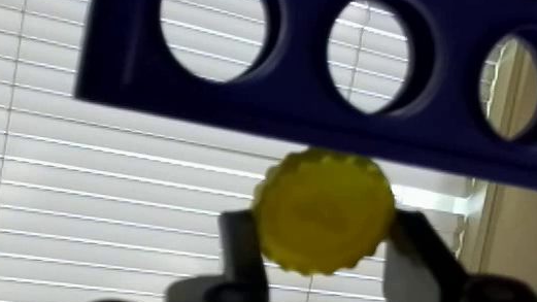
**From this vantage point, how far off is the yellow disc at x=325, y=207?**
Roughly 16.0 cm from the viewpoint.

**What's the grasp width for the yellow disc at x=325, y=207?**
It's about 3.0 cm across.

